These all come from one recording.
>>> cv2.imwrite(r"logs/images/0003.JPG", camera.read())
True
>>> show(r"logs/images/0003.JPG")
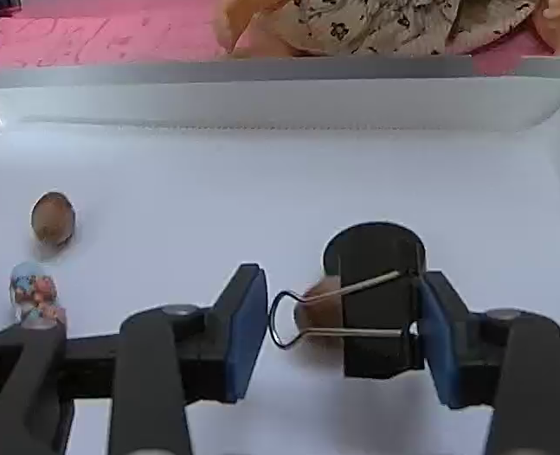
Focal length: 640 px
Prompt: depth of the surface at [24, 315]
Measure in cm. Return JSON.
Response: {"estimate_cm": 20.6}

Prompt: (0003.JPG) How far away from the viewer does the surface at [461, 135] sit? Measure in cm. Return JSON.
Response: {"estimate_cm": 26.0}

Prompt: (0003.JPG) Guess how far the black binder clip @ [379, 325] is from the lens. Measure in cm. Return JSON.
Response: {"estimate_cm": 14.7}

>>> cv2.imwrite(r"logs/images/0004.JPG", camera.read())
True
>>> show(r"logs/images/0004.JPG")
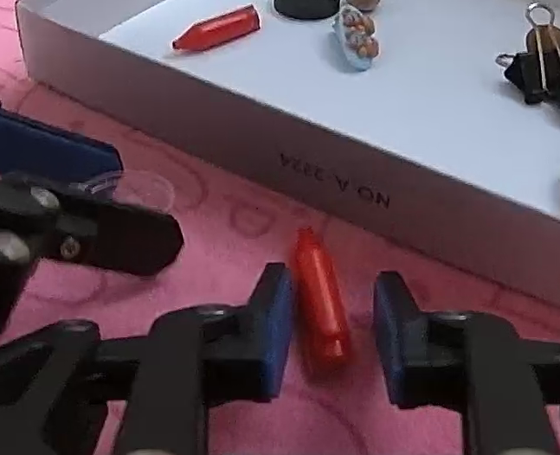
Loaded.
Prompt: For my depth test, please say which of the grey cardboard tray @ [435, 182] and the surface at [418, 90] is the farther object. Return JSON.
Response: {"estimate": "surface at [418, 90]"}

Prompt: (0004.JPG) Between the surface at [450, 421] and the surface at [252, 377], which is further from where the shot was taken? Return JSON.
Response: {"estimate": "surface at [450, 421]"}

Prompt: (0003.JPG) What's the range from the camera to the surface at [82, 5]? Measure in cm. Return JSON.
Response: {"estimate_cm": 44.6}

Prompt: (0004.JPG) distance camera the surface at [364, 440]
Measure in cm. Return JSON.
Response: {"estimate_cm": 15.0}

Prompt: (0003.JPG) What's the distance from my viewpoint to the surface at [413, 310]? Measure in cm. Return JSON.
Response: {"estimate_cm": 14.4}

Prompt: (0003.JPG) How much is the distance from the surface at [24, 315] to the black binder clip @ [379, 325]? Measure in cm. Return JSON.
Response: {"estimate_cm": 12.4}

